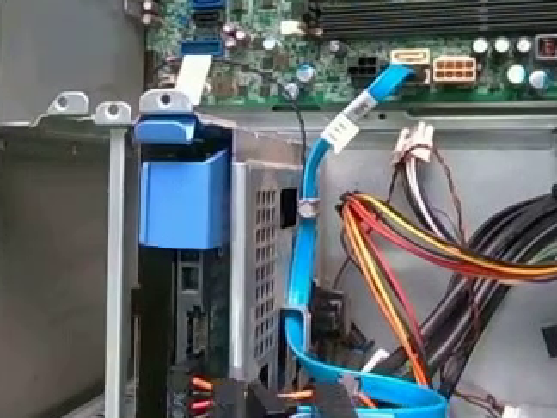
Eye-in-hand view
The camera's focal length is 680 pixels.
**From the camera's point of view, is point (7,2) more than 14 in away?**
nope

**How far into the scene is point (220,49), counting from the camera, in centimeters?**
The camera is 34.1 cm from point (220,49).

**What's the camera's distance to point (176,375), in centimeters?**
20.0 cm, roughly.

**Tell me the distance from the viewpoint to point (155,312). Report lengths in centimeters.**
Maybe 21.2 cm.

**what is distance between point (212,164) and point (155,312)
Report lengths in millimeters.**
Roughly 49 mm.

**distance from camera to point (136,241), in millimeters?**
Its depth is about 218 mm.

